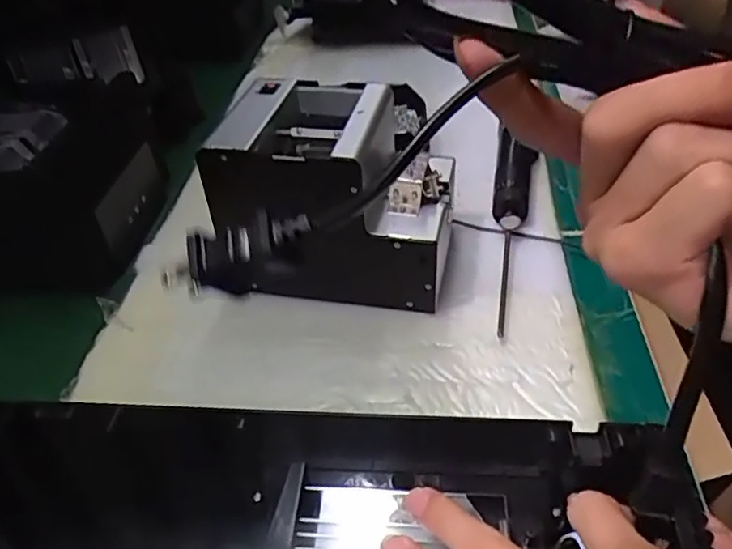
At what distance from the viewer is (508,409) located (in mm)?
418

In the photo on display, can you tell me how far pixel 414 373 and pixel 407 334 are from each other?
0.043m

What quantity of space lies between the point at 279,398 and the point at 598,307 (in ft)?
0.877

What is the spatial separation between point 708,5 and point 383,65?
0.999m

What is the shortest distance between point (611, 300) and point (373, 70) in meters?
0.642

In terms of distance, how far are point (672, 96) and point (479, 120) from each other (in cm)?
58.7

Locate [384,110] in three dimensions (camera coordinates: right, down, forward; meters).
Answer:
(0.015, -0.131, 0.490)

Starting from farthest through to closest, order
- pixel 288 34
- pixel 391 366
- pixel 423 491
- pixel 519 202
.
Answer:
pixel 288 34 > pixel 519 202 > pixel 391 366 > pixel 423 491

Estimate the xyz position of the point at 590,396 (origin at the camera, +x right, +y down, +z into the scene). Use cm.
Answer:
(15.7, 8.5, 42.8)

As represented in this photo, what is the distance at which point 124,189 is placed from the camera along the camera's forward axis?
1.963 ft

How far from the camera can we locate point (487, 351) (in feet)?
1.520

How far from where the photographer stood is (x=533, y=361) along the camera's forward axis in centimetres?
45.5

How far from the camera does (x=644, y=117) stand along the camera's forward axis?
170 millimetres

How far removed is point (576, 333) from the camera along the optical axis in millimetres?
480

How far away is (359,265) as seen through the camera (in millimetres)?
472

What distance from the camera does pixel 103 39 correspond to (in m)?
0.712

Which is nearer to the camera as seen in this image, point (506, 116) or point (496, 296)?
point (506, 116)

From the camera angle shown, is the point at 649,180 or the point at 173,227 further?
the point at 173,227

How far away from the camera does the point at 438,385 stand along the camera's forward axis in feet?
1.457

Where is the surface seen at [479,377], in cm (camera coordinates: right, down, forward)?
(8.3, 7.5, 44.6)

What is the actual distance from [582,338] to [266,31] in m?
0.867

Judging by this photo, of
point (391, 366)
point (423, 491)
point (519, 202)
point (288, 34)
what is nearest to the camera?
point (423, 491)

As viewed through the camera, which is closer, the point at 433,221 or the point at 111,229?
the point at 433,221
